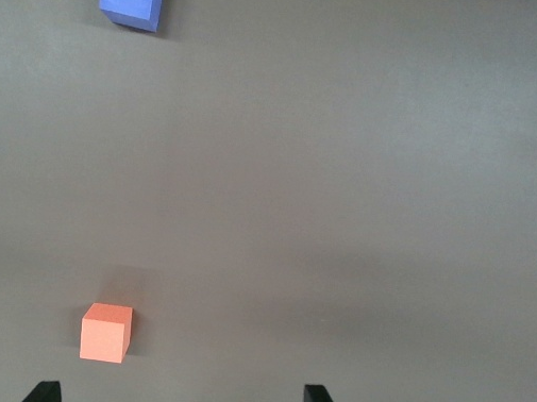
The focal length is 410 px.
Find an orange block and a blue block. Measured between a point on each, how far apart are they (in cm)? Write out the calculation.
Orange block: pixel (105, 328), depth ≈ 57.5 cm
Blue block: pixel (129, 5), depth ≈ 47.5 cm
Difference across the image ≈ 39.9 cm
Depth difference = 57.5 − 47.5 = 10.0 cm
Total distance = √(difference across the image² + depth difference²) = √(39.9² + 10.0²) = 41.1 cm
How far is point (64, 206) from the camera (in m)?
0.593
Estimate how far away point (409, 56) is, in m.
0.544
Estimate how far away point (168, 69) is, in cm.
54.7
